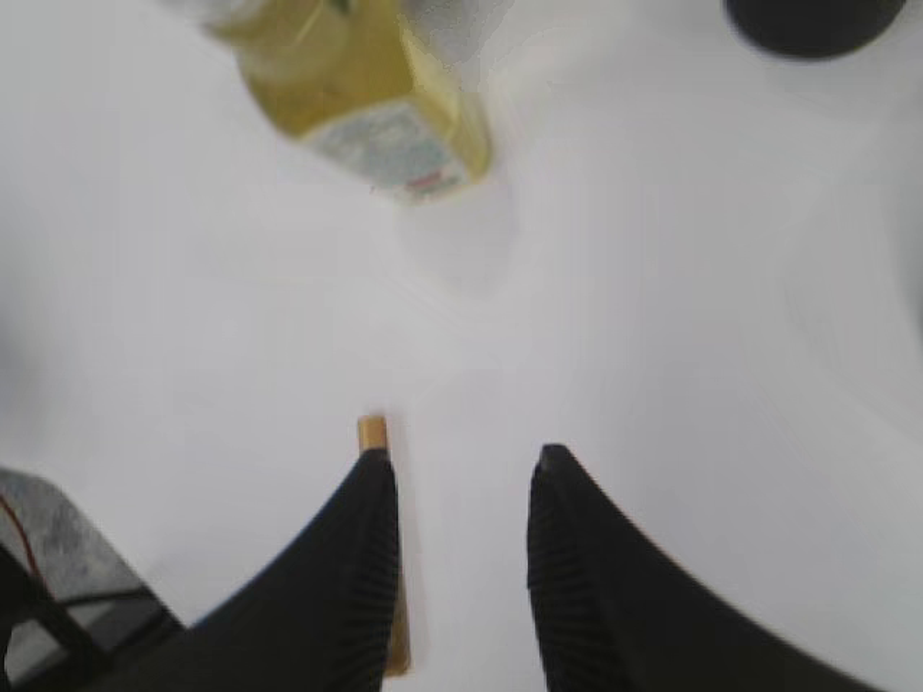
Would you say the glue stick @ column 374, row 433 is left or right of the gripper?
Left.
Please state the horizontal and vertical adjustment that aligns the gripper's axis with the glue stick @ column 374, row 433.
3.8cm left and 12.4cm down.
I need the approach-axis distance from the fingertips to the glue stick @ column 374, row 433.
19.9cm.
